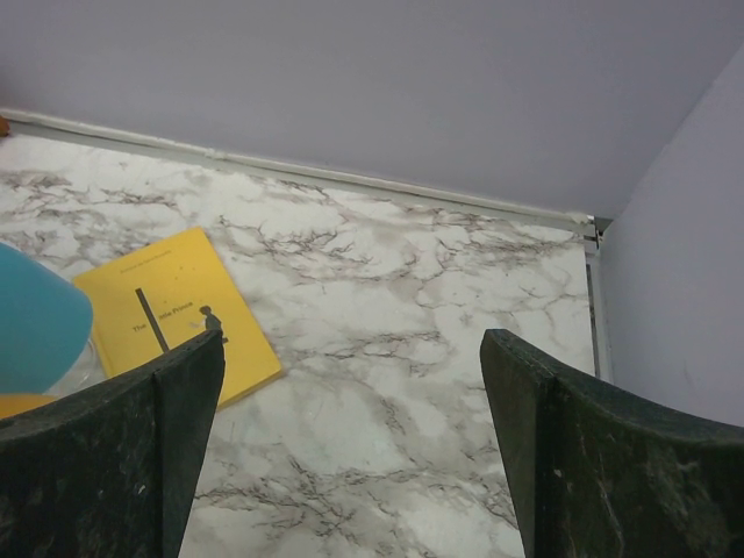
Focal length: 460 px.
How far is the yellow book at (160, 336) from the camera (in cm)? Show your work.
Physical size ≈ 14.8 cm
Edge pixels: (102, 361), (243, 301)
Size in pixels = √((243 - 102)² + (361 - 301)²) = 153 px
Distance = focal length · physical size / size in pixels = 460 · 14.8 / 153 = 44.5 cm
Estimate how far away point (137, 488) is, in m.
0.092
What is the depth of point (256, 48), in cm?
51.0
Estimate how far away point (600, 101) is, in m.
0.488
